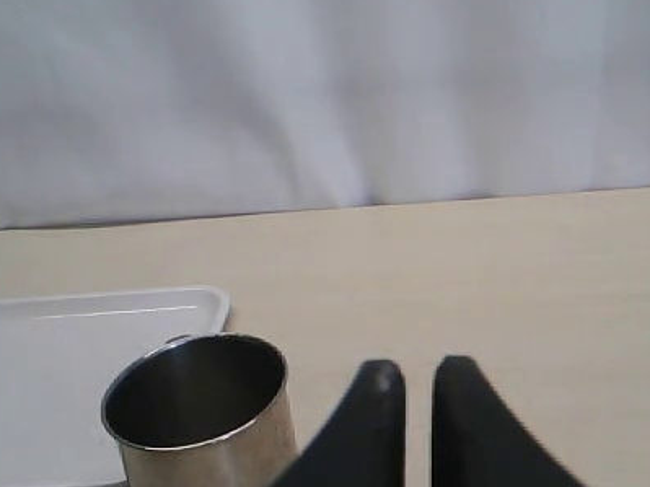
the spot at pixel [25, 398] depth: 520 mm
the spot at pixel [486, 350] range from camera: 497 mm
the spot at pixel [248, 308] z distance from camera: 585 mm
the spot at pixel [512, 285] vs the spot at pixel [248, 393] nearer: the spot at pixel [248, 393]
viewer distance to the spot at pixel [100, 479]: 436 mm
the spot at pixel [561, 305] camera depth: 533 mm
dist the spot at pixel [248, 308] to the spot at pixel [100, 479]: 179 mm
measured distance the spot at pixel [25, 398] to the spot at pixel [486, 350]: 288 mm
